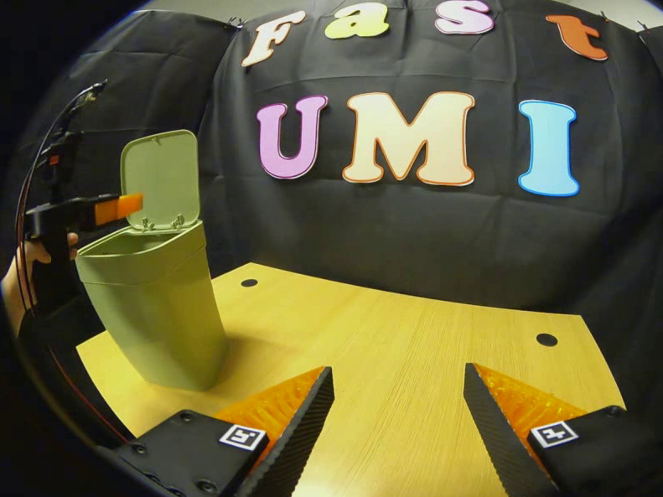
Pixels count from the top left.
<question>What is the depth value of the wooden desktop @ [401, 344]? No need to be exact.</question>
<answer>about 43 cm</answer>
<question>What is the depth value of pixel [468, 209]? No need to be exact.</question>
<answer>about 54 cm</answer>
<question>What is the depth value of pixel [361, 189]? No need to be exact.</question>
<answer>about 66 cm</answer>
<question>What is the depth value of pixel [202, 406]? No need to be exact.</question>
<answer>about 29 cm</answer>
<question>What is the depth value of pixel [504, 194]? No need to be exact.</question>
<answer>about 49 cm</answer>
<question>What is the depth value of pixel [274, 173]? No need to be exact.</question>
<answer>about 79 cm</answer>
